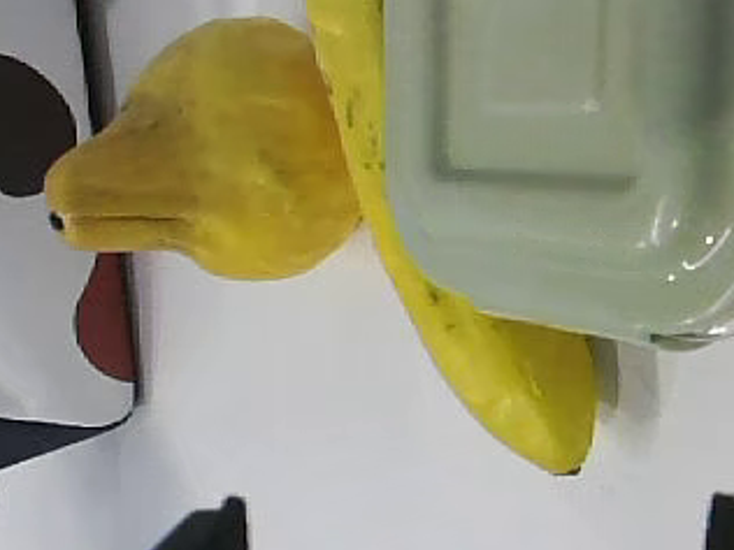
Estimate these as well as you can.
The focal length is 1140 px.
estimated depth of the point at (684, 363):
25 centimetres.
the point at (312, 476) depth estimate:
38 centimetres.
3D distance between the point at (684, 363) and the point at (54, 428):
30 centimetres.
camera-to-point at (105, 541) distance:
53 centimetres.
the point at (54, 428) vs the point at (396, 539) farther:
The point at (54, 428).
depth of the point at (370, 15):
28 centimetres.
